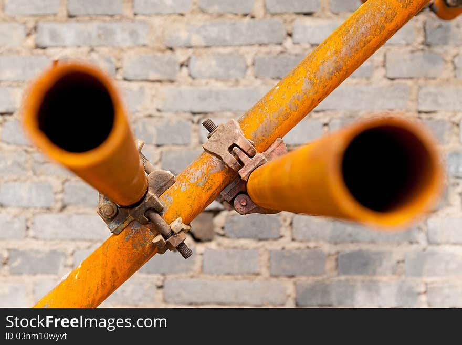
Operator: I need the width of the rusty clamp seen at [148, 211]. In cm, please.
Robot: 7
Operator: How far back from the lens is the rusty metal pipe seen at [356, 175] in cm?
Robot: 35
Operator: Wider than 9.7 cm? I mean the rusty metal pipe seen at [356, 175].
Robot: no
Operator: For this image, determine the depth of the rusty clamp seen at [148, 211]. In cm, please.
Robot: 54
Operator: need distance the rusty metal pipe seen at [356, 175] to the rusty clamp seen at [148, 211]
In cm, please.
Robot: 23
